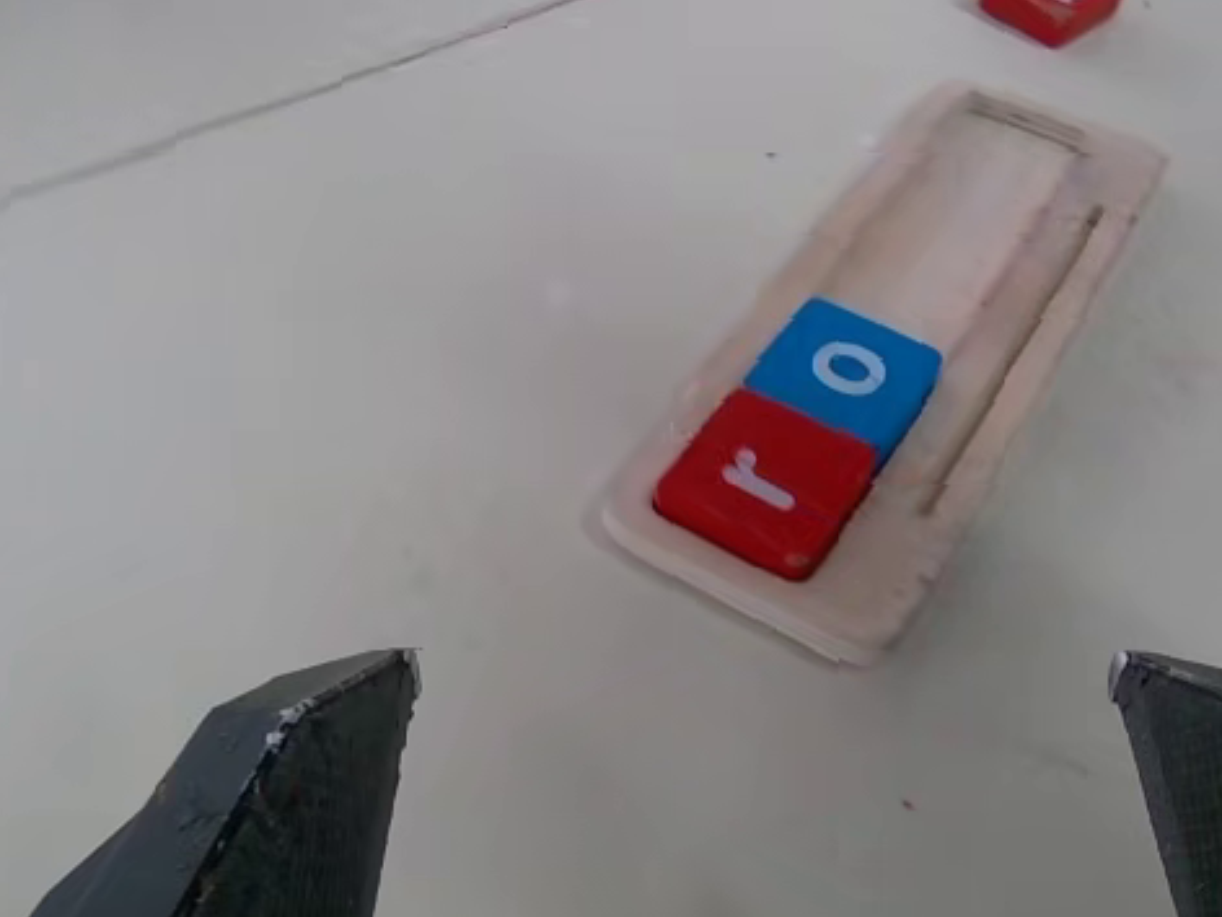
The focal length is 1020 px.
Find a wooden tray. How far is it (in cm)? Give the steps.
Location: (987, 221)
Edges: (769, 284), (1021, 423)
Apparent size = √((1021 - 769)² + (423 - 284)²) = 288 px
True size ≈ 6.0 cm
Depth = focal length · true size / apparent size = 1020 · 6.0 / 288 = 21.2 cm
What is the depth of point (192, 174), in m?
0.22
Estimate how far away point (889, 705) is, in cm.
16.5
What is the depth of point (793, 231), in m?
0.23
